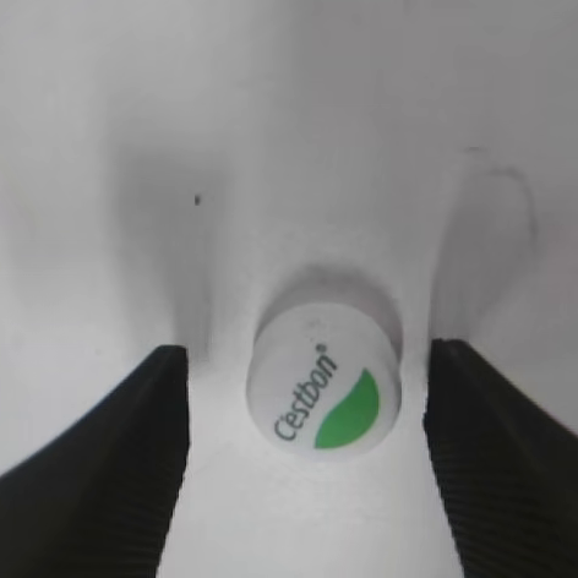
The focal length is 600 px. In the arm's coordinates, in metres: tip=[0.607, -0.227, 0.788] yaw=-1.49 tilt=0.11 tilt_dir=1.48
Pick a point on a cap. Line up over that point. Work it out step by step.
Cap: pixel (323, 390)
Going straight down, the gripper lands at: (309, 387)
Gap right in the picture ≈ 0.003 m
Gap up in the picture ≈ 0.006 m
Picture right, in the arm's axes = (cos(yaw), sin(yaw)) = (cos(-1.49), sin(-1.49)) = (0.081, -0.997)
Picture up, in the arm's axes = (-sin(yaw), cos(yaw)) = (0.997, 0.081)
Move = gap right × picture right + gap up × picture up = 0.003 × (0.081, -0.997) + 0.006 × (0.997, 0.081) = (0.006, -0.003) m
Target = tip + move = (0.607, -0.227) + (0.006, -0.003) = (0.613, -0.230) m
Distance to move = √(0.006² + (-0.003)²) = 0.007 m
Already lined up (within 0.02 m)? 0.007 < 0.02, so yes
